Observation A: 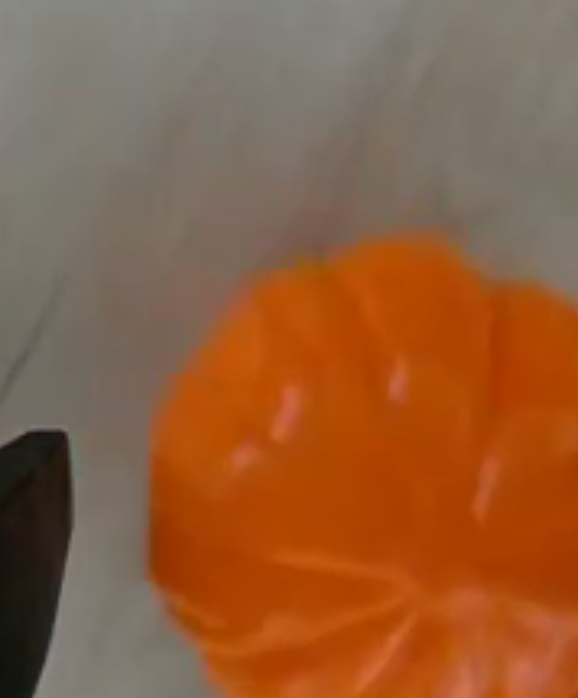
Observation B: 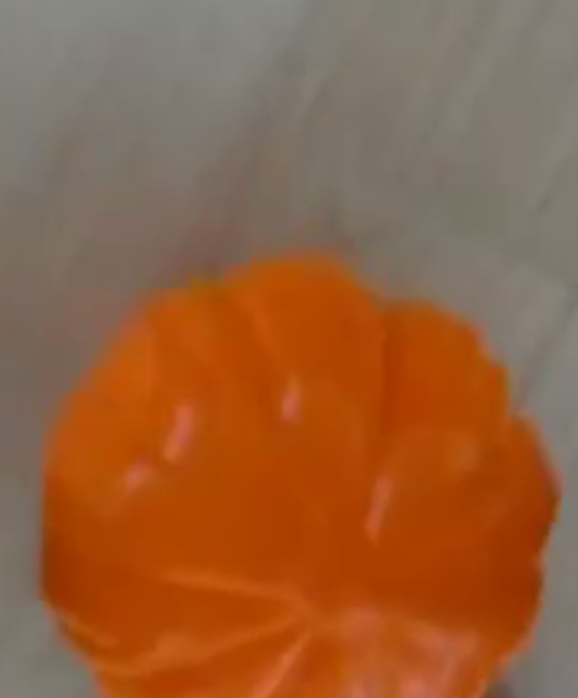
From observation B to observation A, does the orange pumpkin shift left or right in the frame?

right

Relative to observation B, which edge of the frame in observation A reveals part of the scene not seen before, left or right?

left

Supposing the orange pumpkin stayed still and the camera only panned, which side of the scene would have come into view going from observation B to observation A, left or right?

left

